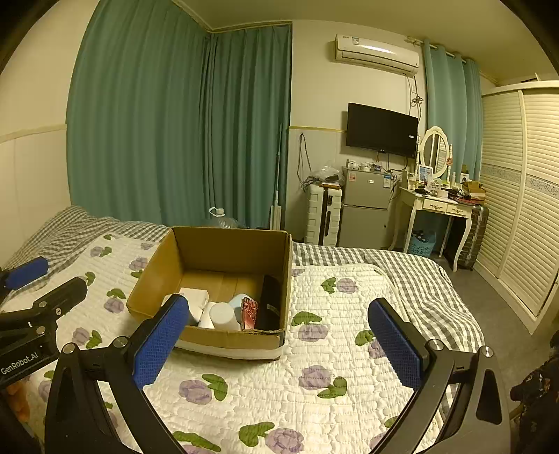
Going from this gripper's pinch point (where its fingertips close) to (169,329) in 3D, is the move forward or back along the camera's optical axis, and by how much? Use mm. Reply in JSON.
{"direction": "back", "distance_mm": 47}

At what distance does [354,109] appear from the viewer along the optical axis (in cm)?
167.8

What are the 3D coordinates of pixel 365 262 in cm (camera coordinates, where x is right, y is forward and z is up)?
(21.2, 49.8, -6.9)

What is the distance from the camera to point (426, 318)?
11.61 inches

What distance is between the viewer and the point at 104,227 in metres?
0.588

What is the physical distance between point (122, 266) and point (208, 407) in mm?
375

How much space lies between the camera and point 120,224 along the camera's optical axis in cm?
61.6

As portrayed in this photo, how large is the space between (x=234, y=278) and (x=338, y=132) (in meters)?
1.914

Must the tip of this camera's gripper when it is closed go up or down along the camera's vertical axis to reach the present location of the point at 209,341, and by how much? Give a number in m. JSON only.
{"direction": "down", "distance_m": 0.100}

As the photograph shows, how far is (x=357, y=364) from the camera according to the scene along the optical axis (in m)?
0.263

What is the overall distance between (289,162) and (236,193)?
667 millimetres

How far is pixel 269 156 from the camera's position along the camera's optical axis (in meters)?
2.118

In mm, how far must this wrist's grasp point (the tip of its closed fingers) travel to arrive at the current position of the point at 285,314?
128

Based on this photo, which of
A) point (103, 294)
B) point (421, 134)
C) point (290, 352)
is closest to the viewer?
point (290, 352)

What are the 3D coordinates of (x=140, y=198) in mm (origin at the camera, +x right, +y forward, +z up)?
(-996, 1301, 256)

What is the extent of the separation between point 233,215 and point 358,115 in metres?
1.687

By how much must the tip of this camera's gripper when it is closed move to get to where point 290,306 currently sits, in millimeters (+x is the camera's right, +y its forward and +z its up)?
(20, 245, -94)

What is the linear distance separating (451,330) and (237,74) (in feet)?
8.351

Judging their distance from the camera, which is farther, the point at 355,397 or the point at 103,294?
the point at 103,294

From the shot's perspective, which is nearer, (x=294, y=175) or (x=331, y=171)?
(x=331, y=171)

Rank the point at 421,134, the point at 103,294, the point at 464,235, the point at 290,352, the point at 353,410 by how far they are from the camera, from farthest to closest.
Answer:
1. the point at 421,134
2. the point at 464,235
3. the point at 103,294
4. the point at 290,352
5. the point at 353,410

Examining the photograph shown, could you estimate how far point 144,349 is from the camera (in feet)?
0.197

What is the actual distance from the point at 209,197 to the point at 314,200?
1224 mm

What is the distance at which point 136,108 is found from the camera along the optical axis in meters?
1.051

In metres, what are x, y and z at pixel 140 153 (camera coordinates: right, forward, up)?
(-0.986, 1.219, 0.578)

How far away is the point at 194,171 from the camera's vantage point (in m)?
2.031

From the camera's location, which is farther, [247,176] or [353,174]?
[247,176]
